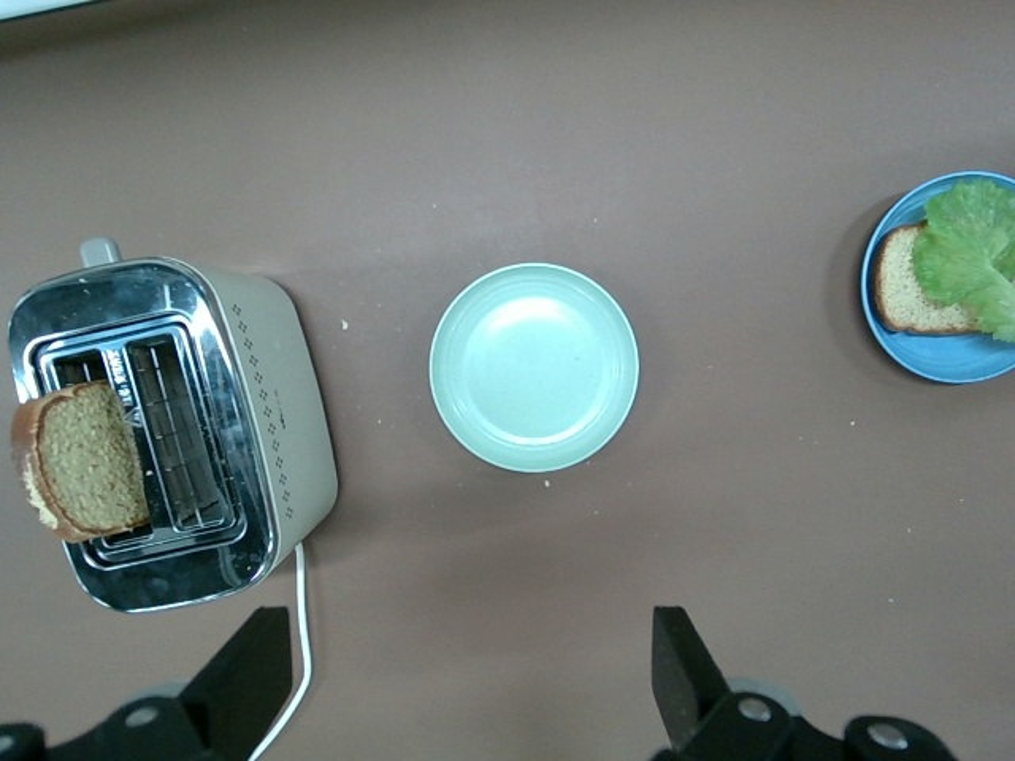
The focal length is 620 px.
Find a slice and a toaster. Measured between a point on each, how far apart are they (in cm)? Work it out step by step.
Slice: pixel (72, 439), depth ≈ 40.4 cm
Toaster: pixel (202, 352), depth ≈ 42.1 cm
Offset in the image plane ≈ 9.8 cm
Depth offset = 42.1 - 40.4 = 1.7 cm
Total distance = √(offset in the image plane² + depth offset²) = √(9.8² + 1.7²) = 9.9 cm
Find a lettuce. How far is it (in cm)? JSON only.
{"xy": [963, 249], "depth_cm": 55.8}
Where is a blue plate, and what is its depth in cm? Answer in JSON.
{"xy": [939, 357], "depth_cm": 59.9}
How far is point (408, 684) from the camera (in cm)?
63.7
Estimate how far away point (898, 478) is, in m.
0.620
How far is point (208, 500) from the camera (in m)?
0.439
